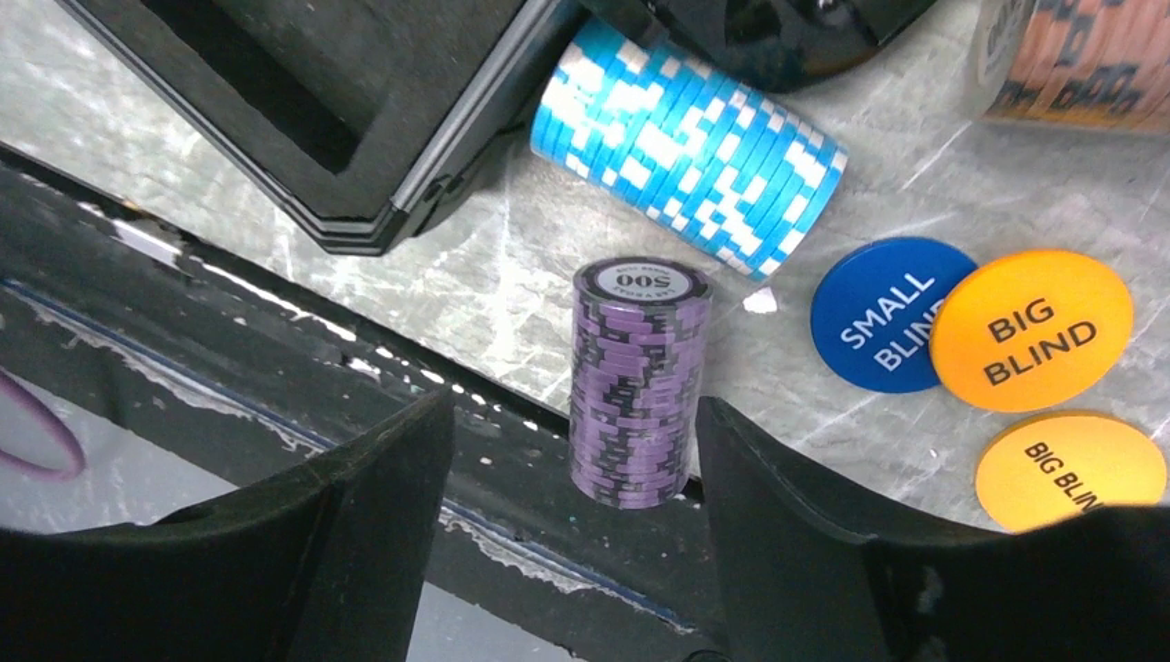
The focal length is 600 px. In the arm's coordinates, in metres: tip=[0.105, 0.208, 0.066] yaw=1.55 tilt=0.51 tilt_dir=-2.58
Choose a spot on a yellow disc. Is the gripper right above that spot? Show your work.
Yellow disc: pixel (1034, 323)
Going straight down, the gripper lands at: (596, 366)
Error right in the picture ~ 0.113 m
Error up in the picture ~ 0.013 m
Picture right, in the arm's axes = (cos(yaw), sin(yaw)) = (cos(1.55), sin(1.55)) = (0.021, 1.000)
Picture up, in the arm's axes = (-sin(yaw), cos(yaw)) = (-1.000, 0.021)
Move = error right * picture right + error up * picture up = 0.113 * (0.021, 1.000) + 0.013 * (-1.000, 0.021) = (-0.011, 0.113) m
New position = tip + move = (0.105, 0.208) + (-0.011, 0.113) = (0.094, 0.321) m
Distance to move = sqrt((-0.011)**2 + 0.113**2) = 0.114 m
Lined up (within 0.02 m)? 0.114 >= 0.02, so no
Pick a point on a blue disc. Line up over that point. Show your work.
Blue disc: pixel (883, 290)
Going straight down, the gripper lands at: (596, 366)
Error right in the picture ~ 0.075 m
Error up in the picture ~ 0.018 m
Picture right, in the arm's axes = (cos(yaw), sin(yaw)) = (cos(1.55), sin(1.55)) = (0.021, 1.000)
Picture up, in the arm's axes = (-sin(yaw), cos(yaw)) = (-1.000, 0.021)
Move = error right * picture right + error up * picture up = 0.075 * (0.021, 1.000) + 0.018 * (-1.000, 0.021) = (-0.016, 0.075) m
New position = tip + move = (0.105, 0.208) + (-0.016, 0.075) = (0.089, 0.283) m
Distance to move = sqrt((-0.016)**2 + 0.075**2) = 0.077 m
Lined up to begin with (within 0.02 m)? 0.077 >= 0.02, so no
